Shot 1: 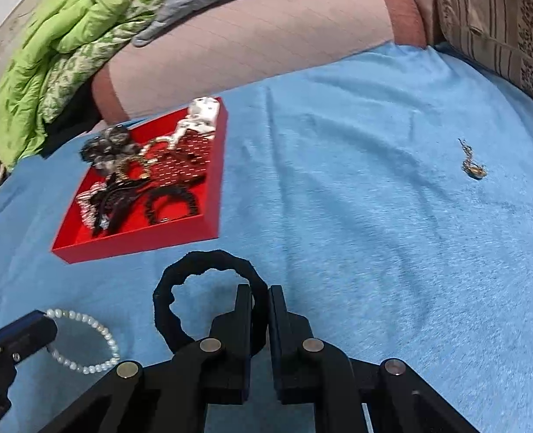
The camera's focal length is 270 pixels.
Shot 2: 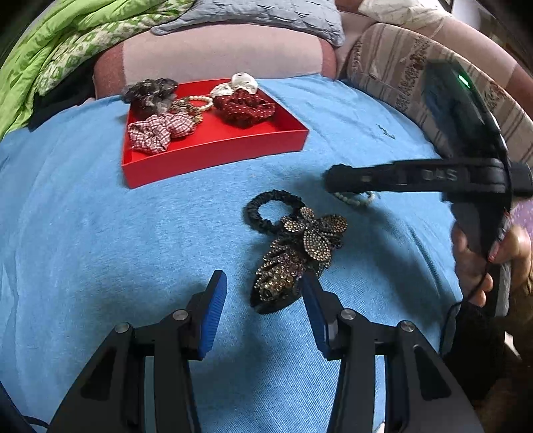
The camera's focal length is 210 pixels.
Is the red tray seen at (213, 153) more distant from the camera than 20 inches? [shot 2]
No
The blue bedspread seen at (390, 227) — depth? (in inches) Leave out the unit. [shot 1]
8.1
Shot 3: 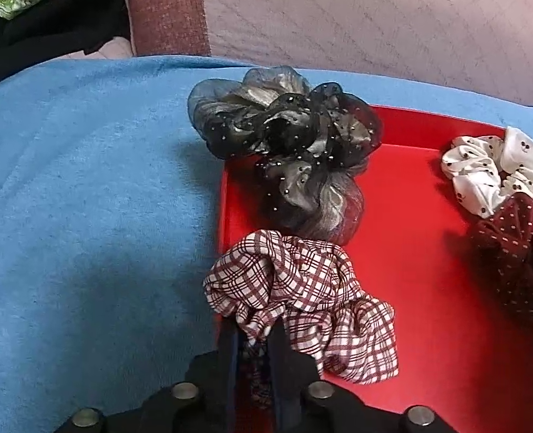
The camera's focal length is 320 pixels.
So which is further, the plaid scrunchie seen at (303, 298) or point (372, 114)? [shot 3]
point (372, 114)
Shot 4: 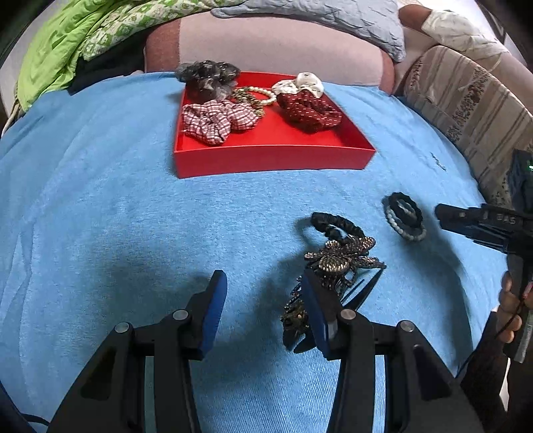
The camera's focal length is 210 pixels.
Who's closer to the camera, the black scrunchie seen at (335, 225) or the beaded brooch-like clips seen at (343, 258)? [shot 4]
beaded brooch-like clips
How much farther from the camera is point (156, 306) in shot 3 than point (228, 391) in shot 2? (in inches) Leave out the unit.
2.0
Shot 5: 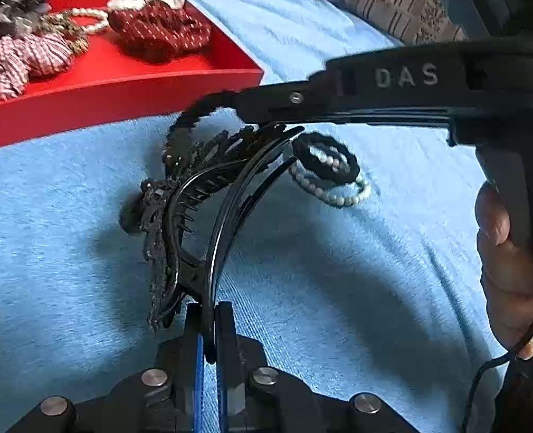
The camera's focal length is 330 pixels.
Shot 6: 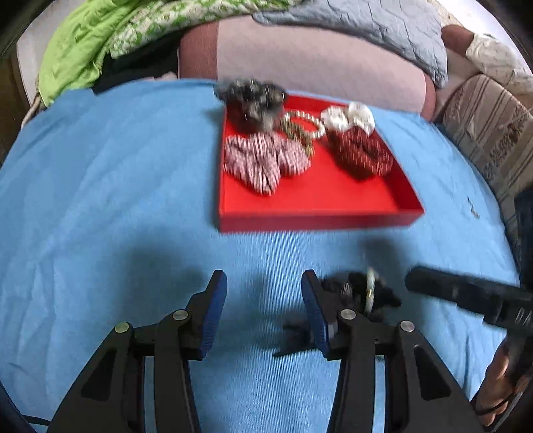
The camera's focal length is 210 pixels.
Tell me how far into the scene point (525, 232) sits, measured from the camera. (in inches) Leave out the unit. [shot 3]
6.0
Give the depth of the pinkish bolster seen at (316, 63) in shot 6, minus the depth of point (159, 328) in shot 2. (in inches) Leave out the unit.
11.7
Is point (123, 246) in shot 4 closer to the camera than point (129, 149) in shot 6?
Yes
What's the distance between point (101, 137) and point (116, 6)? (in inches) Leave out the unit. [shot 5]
7.9
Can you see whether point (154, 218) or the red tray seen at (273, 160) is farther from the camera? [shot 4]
red tray seen at (273, 160)
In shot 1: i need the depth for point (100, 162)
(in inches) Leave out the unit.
13.6
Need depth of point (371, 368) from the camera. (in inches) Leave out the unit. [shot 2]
1.8
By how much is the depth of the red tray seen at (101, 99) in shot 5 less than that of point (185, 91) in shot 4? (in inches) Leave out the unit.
2.3
